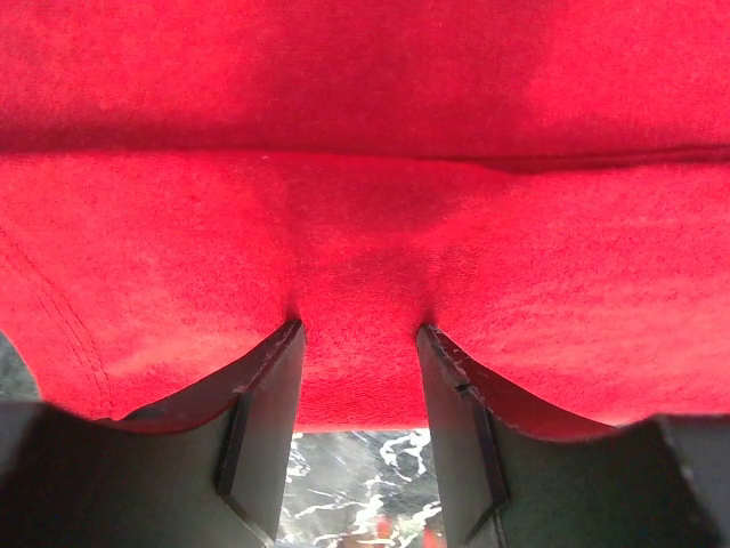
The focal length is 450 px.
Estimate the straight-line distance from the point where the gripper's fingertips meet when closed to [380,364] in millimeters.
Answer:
14

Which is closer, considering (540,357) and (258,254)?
(258,254)

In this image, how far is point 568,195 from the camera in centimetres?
11.4

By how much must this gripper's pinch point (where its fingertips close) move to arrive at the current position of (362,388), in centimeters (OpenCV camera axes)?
(0.0, 2.1, 1.1)

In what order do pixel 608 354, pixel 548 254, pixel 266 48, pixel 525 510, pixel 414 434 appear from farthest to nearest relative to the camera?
1. pixel 414 434
2. pixel 608 354
3. pixel 548 254
4. pixel 266 48
5. pixel 525 510

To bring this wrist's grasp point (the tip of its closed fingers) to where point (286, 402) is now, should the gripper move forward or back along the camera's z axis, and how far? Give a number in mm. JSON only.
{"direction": "back", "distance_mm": 28}

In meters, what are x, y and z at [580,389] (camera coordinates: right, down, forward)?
(0.078, 0.041, 0.162)

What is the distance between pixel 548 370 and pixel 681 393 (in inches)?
2.10

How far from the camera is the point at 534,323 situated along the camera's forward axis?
14.3cm

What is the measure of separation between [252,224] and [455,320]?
6.9cm

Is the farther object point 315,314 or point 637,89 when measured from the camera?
point 315,314

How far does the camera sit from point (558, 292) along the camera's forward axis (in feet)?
0.45

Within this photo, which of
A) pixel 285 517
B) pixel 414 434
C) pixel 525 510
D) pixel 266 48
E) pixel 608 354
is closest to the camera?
pixel 525 510

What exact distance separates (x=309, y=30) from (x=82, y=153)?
2.49 inches

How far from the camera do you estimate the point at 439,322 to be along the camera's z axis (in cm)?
14.4

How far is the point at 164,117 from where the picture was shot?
104mm

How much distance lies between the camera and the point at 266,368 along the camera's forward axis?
10.2cm

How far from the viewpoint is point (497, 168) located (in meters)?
0.11

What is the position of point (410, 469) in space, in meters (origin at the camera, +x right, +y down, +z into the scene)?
(0.022, 0.096, 0.222)

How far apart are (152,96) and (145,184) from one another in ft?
0.07

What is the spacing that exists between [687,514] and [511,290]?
0.10 m

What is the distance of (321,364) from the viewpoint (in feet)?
0.51

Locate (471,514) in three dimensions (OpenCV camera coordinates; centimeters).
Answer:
(2.0, 4.5, 8.4)

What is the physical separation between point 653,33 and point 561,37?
0.02 m

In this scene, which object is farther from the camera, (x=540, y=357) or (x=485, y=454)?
(x=540, y=357)

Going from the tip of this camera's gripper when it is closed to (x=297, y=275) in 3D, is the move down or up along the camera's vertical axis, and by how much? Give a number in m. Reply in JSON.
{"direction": "up", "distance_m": 0.020}

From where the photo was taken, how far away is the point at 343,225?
12.2 centimetres
